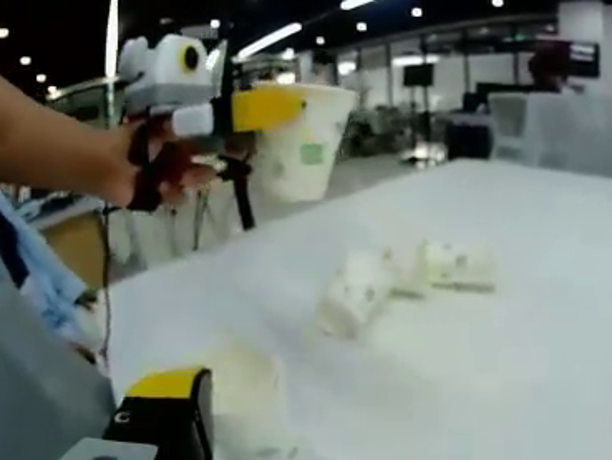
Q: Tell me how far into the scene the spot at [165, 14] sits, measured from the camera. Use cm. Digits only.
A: 405.5
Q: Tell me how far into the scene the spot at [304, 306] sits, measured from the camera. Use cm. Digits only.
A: 44.7
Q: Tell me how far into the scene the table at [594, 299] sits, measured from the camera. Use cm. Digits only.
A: 31.1
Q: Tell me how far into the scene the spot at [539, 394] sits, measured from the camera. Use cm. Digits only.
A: 22.6
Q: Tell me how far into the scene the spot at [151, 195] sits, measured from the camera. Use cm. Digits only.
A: 31.0
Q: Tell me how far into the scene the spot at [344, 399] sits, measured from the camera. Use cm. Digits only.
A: 28.8
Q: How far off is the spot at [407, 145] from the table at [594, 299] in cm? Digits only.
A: 558.0
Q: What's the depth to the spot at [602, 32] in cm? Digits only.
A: 288.7
